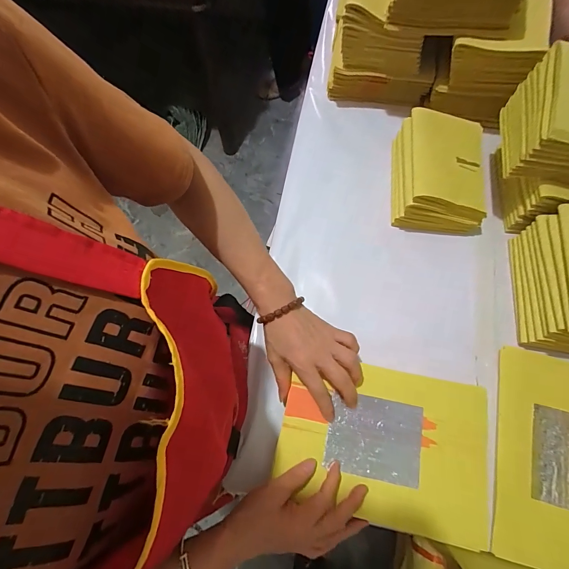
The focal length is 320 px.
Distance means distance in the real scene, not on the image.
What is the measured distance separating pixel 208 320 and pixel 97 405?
108 mm

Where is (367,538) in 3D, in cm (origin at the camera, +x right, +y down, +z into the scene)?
(29.8, 91.1, 115.6)

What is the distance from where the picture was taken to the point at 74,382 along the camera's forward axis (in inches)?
6.27

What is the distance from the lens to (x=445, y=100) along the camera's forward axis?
1.746ft

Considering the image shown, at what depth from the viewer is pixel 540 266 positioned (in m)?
0.427

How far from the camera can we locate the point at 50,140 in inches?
7.19

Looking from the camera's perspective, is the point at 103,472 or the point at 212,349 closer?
the point at 103,472

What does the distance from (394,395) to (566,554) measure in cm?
75.5

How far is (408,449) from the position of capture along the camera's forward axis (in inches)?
14.26

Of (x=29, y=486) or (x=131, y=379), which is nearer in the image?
(x=29, y=486)

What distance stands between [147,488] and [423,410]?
30.3cm

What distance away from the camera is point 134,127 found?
23.7 centimetres

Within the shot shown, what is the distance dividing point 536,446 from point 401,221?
32.9cm

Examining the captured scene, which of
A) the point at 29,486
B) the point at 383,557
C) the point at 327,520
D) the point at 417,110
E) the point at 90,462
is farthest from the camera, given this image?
the point at 383,557

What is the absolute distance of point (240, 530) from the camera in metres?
0.310

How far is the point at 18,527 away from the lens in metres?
0.138

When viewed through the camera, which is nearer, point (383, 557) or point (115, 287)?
point (115, 287)

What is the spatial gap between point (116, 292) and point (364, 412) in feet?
1.013

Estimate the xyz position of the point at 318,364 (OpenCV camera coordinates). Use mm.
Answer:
(37, 88, 354)

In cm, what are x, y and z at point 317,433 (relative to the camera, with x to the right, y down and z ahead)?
(3.7, 17.0, 37.0)

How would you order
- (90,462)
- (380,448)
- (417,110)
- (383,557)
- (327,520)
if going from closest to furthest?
(90,462)
(327,520)
(380,448)
(417,110)
(383,557)

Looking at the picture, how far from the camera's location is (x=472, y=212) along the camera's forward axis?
1.462 ft

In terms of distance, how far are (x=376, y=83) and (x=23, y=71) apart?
535 mm
